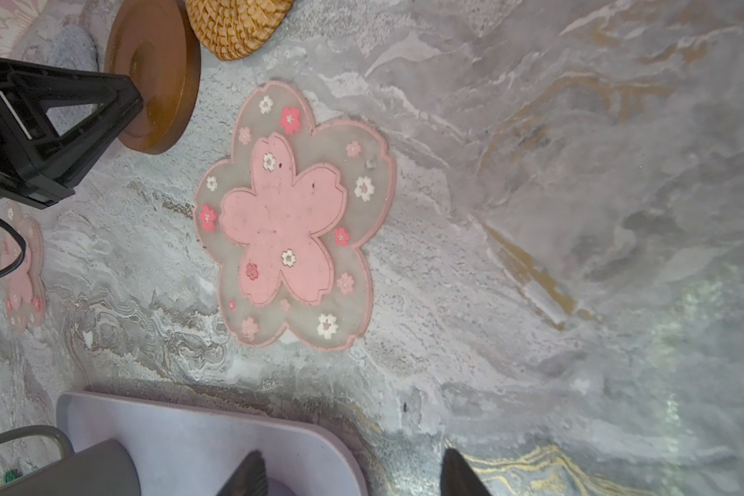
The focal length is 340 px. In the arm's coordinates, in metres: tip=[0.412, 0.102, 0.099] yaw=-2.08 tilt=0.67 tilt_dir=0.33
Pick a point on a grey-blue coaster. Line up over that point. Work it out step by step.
Grey-blue coaster: pixel (70, 46)
Spot straight below the gripper: (434, 379)
Offset right in the picture ≈ -0.338 m
Offset up in the picture ≈ 0.241 m
Picture right, in the arm's axes = (cos(yaw), sin(yaw)) = (cos(-2.08), sin(-2.08)) = (-0.487, -0.873)
Picture up, in the arm's axes = (-sin(yaw), cos(yaw)) = (0.873, -0.487)
Move = offset right * picture right + offset up * picture up = -0.338 * (-0.487, -0.873) + 0.241 * (0.873, -0.487) = (0.375, 0.178) m
New position = tip + move = (0.412, 0.102) + (0.375, 0.178) = (0.787, 0.280) m
Length of the move = sqrt(0.375^2 + 0.178^2) = 0.415 m
Lined up already (within 0.02 m)? 0.415 >= 0.02, so no
